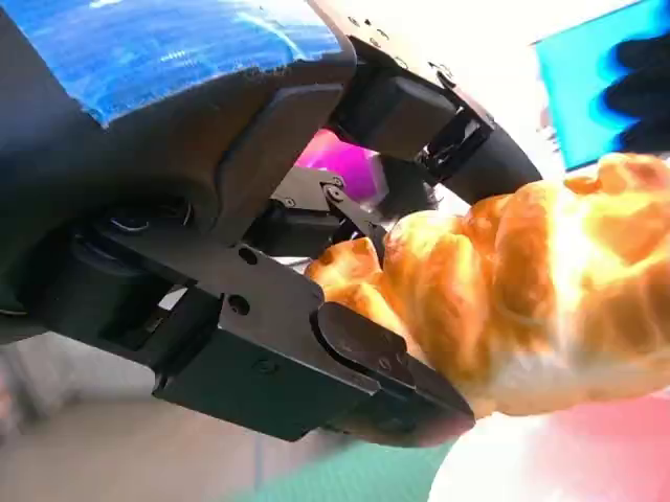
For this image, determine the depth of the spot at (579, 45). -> around 1.00 meters
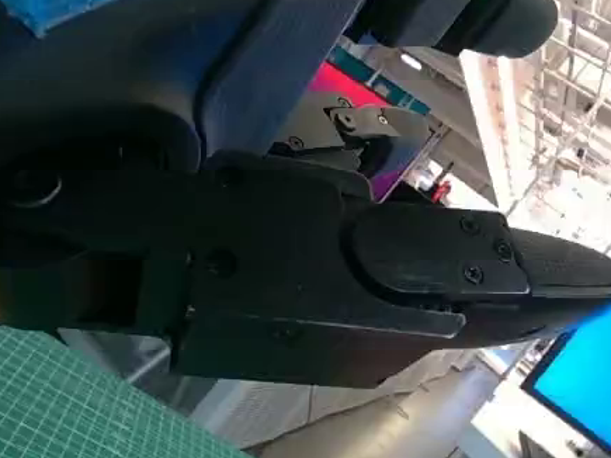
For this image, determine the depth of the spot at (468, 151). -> around 4.22 meters
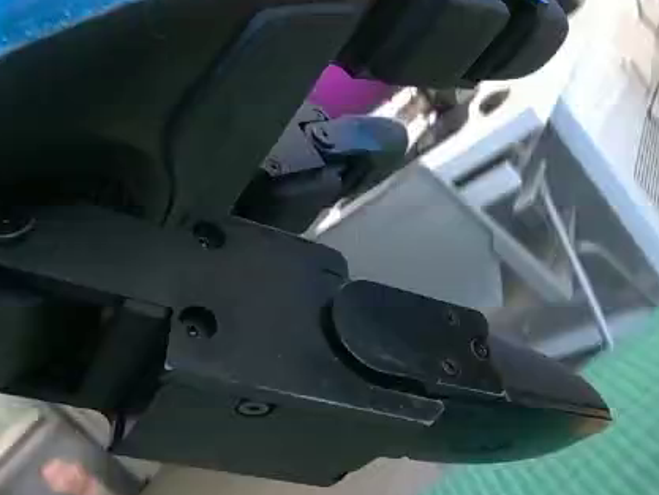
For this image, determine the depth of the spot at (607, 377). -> around 0.40 meters
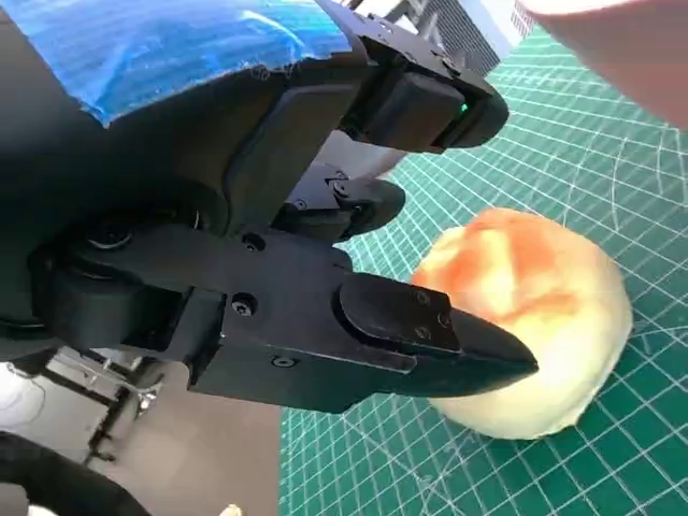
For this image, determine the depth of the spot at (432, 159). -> around 0.32 meters
